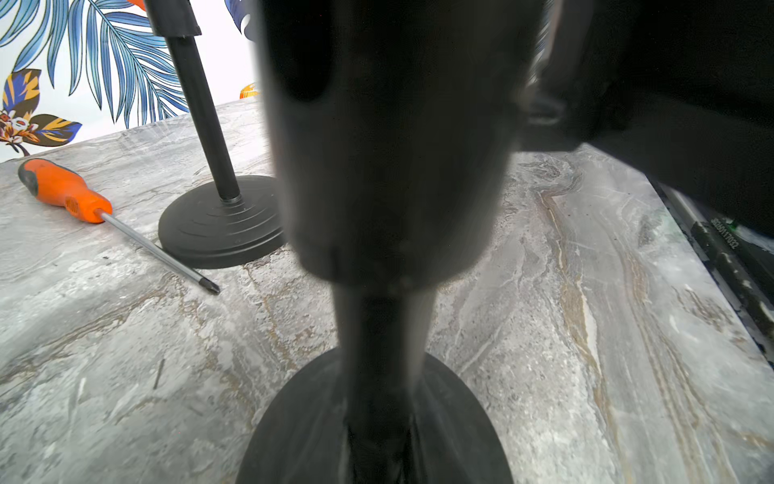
Question: gripper needs to line up with the thin black pole at x=184, y=51 — move left or right?
Answer: Left

Question: As seen in the frame, on which horizontal side of the screwdriver at x=68, y=184 are the fingertips?
Answer: Right

Question: Starting at the thin black pole at x=184, y=51 in the picture, would you move down or up to reach the screwdriver at x=68, y=184?
Answer: Down

Question: Would moving the gripper ahead by 30 centimeters carry its fingertips past the thin black pole at x=184, y=51? Return a boolean.
Answer: True

